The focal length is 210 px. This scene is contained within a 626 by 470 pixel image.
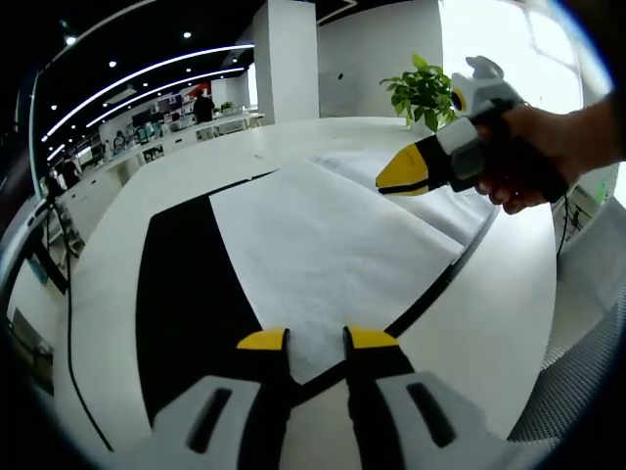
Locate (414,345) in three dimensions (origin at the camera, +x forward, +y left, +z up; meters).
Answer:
(0.110, -0.065, -0.072)

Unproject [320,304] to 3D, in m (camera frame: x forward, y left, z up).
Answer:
(0.138, -0.004, -0.048)

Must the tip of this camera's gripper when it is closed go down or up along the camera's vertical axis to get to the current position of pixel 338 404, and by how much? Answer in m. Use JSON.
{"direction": "down", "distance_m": 0.036}

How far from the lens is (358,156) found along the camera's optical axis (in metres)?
0.378

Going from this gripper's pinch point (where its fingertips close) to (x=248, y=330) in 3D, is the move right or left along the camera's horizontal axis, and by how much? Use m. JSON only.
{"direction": "left", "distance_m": 0.048}

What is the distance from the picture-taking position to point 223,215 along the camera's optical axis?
0.241 meters

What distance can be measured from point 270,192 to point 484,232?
29.4cm

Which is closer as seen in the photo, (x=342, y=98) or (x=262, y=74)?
(x=262, y=74)

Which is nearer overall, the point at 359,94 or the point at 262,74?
the point at 262,74

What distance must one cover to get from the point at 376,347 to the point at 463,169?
13.6 centimetres

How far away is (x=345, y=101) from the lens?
2813 millimetres

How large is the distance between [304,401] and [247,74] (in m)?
7.504

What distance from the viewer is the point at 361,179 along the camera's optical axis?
0.282 m

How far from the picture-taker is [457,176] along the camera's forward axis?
130 millimetres

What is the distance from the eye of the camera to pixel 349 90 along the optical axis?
104.05 inches

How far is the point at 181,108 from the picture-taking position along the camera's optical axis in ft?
10.864

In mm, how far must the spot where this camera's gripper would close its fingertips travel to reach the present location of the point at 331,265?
61

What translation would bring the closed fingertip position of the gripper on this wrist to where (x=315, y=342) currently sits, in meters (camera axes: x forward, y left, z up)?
(0.000, 0.003, -0.008)

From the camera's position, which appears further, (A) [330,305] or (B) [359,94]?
(B) [359,94]

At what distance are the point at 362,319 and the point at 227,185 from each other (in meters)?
0.300

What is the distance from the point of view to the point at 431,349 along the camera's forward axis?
0.105 m

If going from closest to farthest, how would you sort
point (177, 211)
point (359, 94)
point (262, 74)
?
point (177, 211), point (262, 74), point (359, 94)

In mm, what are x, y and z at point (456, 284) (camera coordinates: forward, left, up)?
(143, -121, -42)

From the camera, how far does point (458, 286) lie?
0.141m

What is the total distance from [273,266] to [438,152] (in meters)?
0.163

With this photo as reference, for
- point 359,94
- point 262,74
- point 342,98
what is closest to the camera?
point 262,74

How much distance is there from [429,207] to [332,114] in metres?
3.630
